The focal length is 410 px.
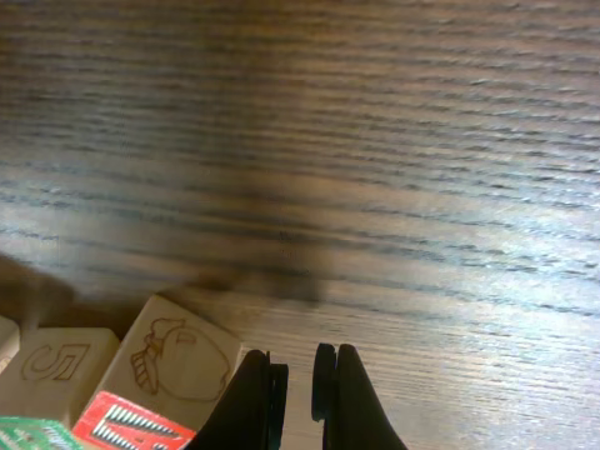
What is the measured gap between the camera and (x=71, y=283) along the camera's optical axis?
11.3cm

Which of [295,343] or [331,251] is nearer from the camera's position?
[331,251]

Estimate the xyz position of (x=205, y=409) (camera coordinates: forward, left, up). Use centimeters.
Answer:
(9.9, 2.3, -4.6)

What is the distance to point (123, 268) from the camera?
0.107m

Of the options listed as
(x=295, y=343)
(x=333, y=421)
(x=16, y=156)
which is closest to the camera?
(x=333, y=421)

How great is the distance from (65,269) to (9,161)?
0.109 ft

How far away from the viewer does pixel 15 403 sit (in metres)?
0.105

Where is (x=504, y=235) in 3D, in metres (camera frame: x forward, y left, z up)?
(0.088, -0.043, -0.002)

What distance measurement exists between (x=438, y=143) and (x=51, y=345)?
0.121m

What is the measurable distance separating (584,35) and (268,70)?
5.1 centimetres

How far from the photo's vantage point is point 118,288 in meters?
0.112

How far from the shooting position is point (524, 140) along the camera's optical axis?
76 mm

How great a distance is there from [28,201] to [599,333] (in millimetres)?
143

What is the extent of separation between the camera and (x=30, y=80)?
0.259ft

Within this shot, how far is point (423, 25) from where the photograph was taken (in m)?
0.067

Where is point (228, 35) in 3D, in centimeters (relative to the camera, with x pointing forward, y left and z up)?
(7.0, 1.3, 3.3)

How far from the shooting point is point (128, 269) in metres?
0.107

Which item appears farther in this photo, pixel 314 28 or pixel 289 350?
pixel 289 350

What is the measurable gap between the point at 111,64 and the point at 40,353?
3.57 inches

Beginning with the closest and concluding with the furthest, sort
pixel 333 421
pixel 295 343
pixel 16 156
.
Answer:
pixel 333 421 → pixel 16 156 → pixel 295 343

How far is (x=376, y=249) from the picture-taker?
94 mm

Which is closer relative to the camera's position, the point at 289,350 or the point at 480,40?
the point at 480,40
